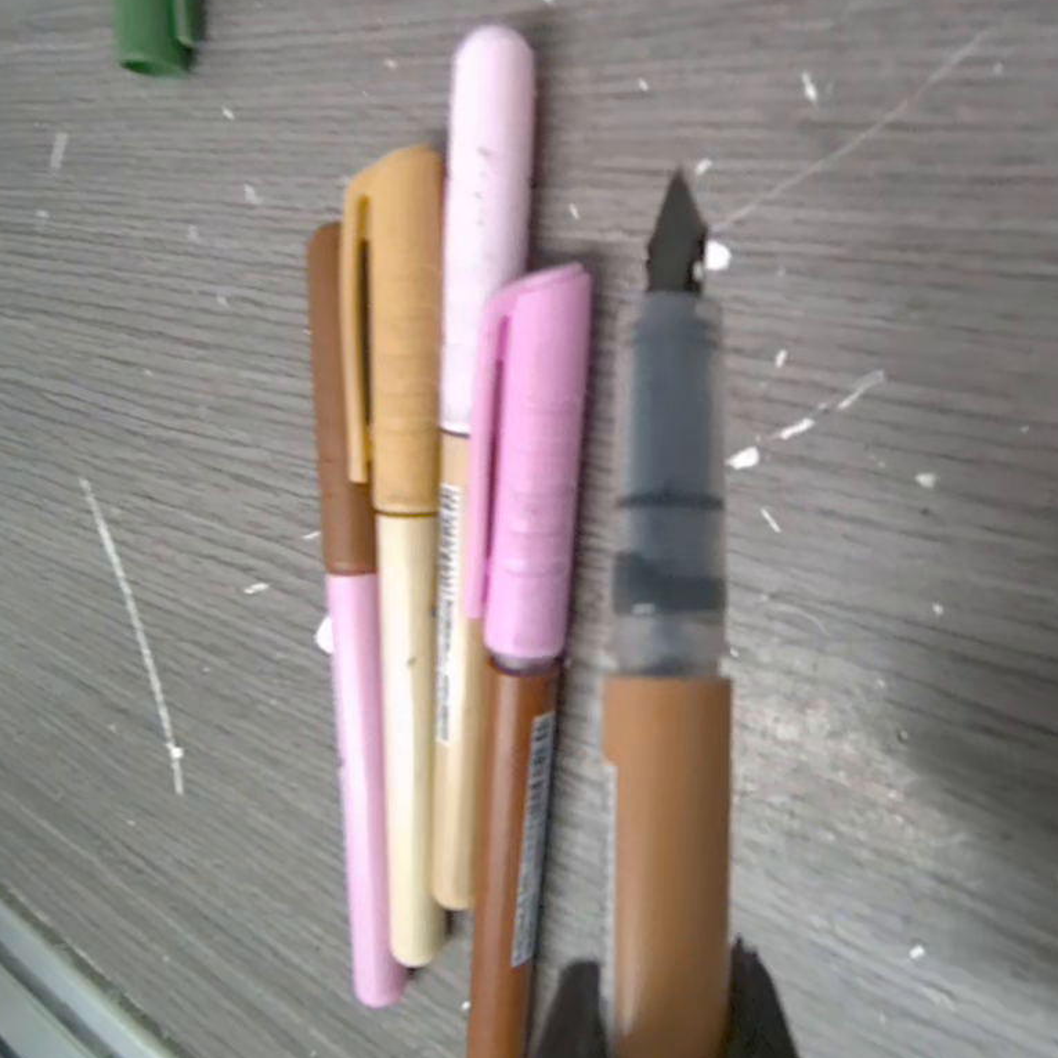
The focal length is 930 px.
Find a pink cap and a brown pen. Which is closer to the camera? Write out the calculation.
Pink cap: at (530, 383), depth ≈ 14.1 cm
Brown pen: at (668, 574), depth ≈ 7.9 cm
Depths: 7.9 < 14.1
Answer: brown pen
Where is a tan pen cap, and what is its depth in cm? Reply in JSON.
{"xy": [392, 210], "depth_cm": 15.3}
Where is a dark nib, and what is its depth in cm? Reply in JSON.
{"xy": [668, 263], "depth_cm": 8.8}
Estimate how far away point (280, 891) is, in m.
0.205
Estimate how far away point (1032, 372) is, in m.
0.115
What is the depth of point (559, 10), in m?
0.147
